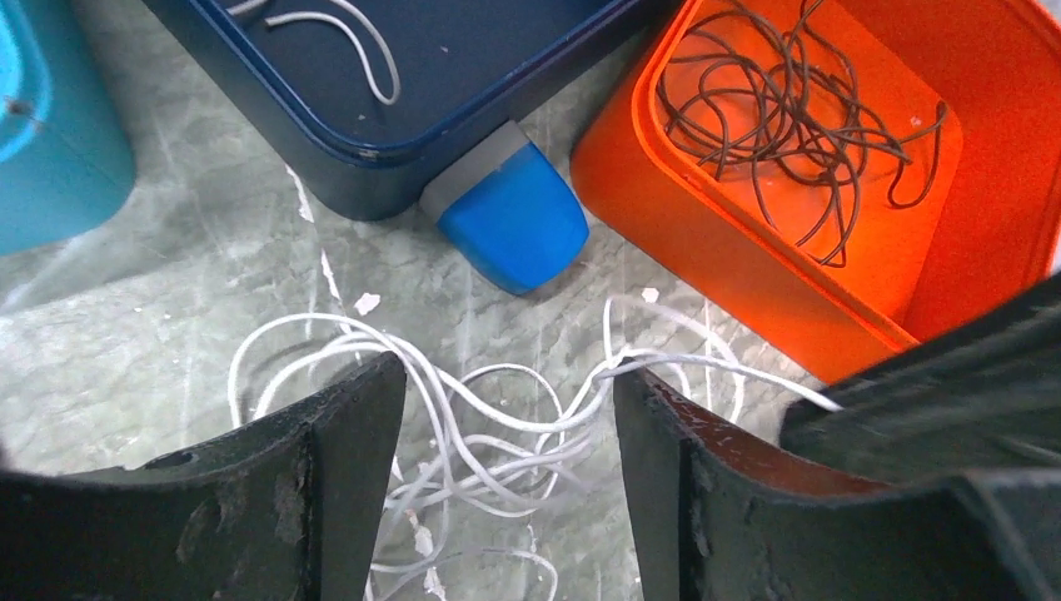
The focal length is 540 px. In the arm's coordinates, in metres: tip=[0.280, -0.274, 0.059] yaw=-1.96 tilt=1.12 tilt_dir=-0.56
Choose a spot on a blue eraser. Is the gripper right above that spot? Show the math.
Blue eraser: pixel (498, 200)
Going straight down, the gripper lands at: (467, 377)
Offset right in the picture ~ 0.003 m
Offset up in the picture ~ 0.059 m
Picture right, in the arm's axes = (cos(yaw), sin(yaw)) = (cos(-1.96), sin(-1.96)) = (-0.379, -0.925)
Picture up, in the arm's axes = (-sin(yaw), cos(yaw)) = (0.925, -0.379)
Move = offset right * picture right + offset up * picture up = 0.003 * (-0.379, -0.925) + 0.059 * (0.925, -0.379) = (0.053, -0.025) m
Target = tip + move = (0.280, -0.274) + (0.053, -0.025) = (0.333, -0.299) m
Distance to move = sqrt(0.053**2 + (-0.025)**2) = 0.059 m
Lined up (within 0.02 m)? 0.059 >= 0.02, so no
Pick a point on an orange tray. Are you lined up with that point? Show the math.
Orange tray: pixel (949, 256)
Going straight down, the gripper lands at: (467, 377)
Offset right in the picture ~ 0.233 m
Offset up in the picture ~ 0.064 m
Picture right, in the arm's axes = (cos(yaw), sin(yaw)) = (cos(-1.96), sin(-1.96)) = (-0.379, -0.925)
Picture up, in the arm's axes = (-sin(yaw), cos(yaw)) = (0.925, -0.379)
Move = offset right * picture right + offset up * picture up = 0.233 * (-0.379, -0.925) + 0.064 * (0.925, -0.379) = (-0.029, -0.240) m
Target = tip + move = (0.280, -0.274) + (-0.029, -0.240) = (0.251, -0.514) m
Distance to move = sqrt((-0.029)**2 + (-0.240)**2) = 0.242 m
Lined up (within 0.02 m)? 0.242 >= 0.02, so no
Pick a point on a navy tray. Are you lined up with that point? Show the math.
Navy tray: pixel (488, 55)
Going straight down, the gripper lands at: (467, 377)
Offset right in the picture ~ 0.003 m
Offset up in the picture ~ 0.125 m
Picture right, in the arm's axes = (cos(yaw), sin(yaw)) = (cos(-1.96), sin(-1.96)) = (-0.379, -0.925)
Picture up, in the arm's axes = (-sin(yaw), cos(yaw)) = (0.925, -0.379)
Move = offset right * picture right + offset up * picture up = 0.003 * (-0.379, -0.925) + 0.125 * (0.925, -0.379) = (0.114, -0.050) m
Target = tip + move = (0.280, -0.274) + (0.114, -0.050) = (0.394, -0.324) m
Distance to move = sqrt(0.114**2 + (-0.050)**2) = 0.124 m
Lined up (within 0.02 m)? 0.124 >= 0.02, so no
